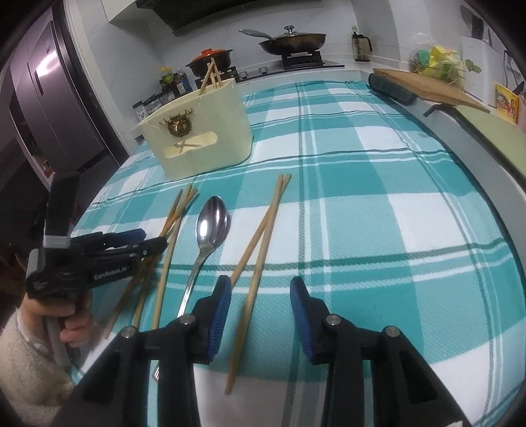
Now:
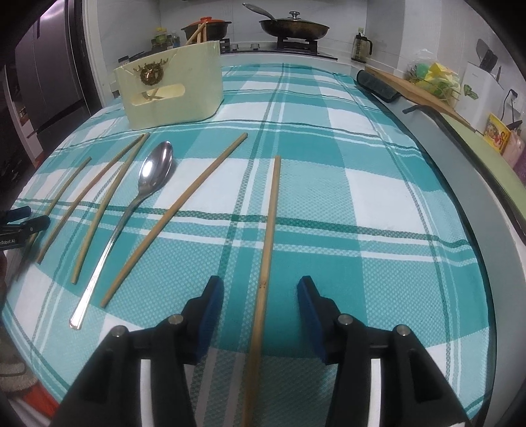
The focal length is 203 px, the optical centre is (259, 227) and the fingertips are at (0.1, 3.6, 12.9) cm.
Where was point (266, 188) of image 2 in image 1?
[323, 231]
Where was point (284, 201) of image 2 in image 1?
[341, 241]
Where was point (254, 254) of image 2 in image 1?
[325, 297]
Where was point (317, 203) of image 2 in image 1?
[369, 237]
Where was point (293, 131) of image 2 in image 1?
[330, 162]
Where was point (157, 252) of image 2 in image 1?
[235, 307]
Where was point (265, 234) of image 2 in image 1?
[331, 277]
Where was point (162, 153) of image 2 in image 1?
[215, 210]
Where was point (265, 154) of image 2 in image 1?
[313, 194]
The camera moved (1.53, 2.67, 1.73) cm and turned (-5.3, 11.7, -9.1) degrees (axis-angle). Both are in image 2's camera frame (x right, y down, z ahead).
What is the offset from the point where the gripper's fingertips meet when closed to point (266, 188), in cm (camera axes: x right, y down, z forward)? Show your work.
In image 1: (323, 231)
Lens distortion: small
Without the rotation = (323, 231) rotated by (5.3, -11.7, 9.1) degrees = (280, 219)
Shift in y = 219 - 188 = 31 px
Pixels from centre = 219 - 227 = -8 px
Depth = (focal length * move down - pixels from centre * move ahead) / shift = (203 * 2.67 - (-8) * 1.73) / 31 = (542.01 - (-13.84)) / 31 = 555.85 / 31 = 17.9 cm
Right of the camera = (x - centre x) * depth / focal length = (266 - 259) * 17.9 / 203 = 0.6 cm
Down from the camera = (y - centre y) * depth / focal length = (188 - 227) * 17.9 / 203 = -3.4 cm
Offset = (right, down, depth) - fingertips = (0.6, -3.4, 17.9) - (0.1, 3.6, 12.9) = (0.5, -7.0, 5.0) cm
Between the fingers? no
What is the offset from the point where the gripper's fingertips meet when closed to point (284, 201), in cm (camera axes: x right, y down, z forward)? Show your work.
In image 1: (341, 241)
Lens distortion: too large to triangulate
Depth by eye: about 16.4 cm
Right of the camera = (x - centre x) * depth / focal length = (284 - 259) * 16.4 / 203 = 2.0 cm
Down from the camera = (y - centre y) * depth / focal length = (201 - 227) * 16.4 / 203 = -2.1 cm
Offset = (right, down, depth) - fingertips = (2.0, -2.1, 16.4) - (0.1, 3.6, 12.9) = (1.9, -5.7, 3.5) cm
Between the fingers? no
